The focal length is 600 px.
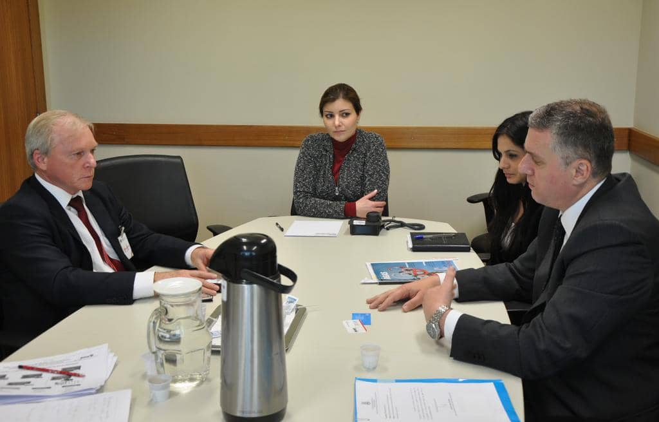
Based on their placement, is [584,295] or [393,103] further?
[393,103]

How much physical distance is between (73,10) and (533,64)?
10.7 feet

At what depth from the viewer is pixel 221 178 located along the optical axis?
4.42 m

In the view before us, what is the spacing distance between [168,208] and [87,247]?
1.06m

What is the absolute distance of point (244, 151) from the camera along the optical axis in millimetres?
4348

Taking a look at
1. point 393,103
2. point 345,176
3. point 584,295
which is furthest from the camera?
point 393,103

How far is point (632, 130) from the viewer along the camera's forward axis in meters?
3.91

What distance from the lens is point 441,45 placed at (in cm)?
401

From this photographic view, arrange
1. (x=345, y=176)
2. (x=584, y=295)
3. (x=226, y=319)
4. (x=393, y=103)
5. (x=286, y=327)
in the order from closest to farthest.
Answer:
(x=226, y=319) < (x=584, y=295) < (x=286, y=327) < (x=345, y=176) < (x=393, y=103)

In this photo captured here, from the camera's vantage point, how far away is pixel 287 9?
13.4 feet

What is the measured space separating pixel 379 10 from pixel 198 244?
238cm

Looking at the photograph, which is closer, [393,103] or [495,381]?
[495,381]

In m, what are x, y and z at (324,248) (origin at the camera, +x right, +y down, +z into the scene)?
(-0.02, 0.16, 2.52)

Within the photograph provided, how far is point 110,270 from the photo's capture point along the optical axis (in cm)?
221

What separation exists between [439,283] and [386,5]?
8.59 ft

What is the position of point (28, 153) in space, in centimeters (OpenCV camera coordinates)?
(-107, -21, 213)

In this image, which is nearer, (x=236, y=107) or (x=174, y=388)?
(x=174, y=388)

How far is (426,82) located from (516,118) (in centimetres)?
163

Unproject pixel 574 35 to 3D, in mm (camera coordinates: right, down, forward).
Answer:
(1599, -1147, 3904)

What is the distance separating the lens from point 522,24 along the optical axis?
12.9 ft

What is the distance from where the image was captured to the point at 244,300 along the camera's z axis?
114 cm

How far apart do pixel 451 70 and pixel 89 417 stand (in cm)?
341

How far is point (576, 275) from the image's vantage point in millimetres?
1424
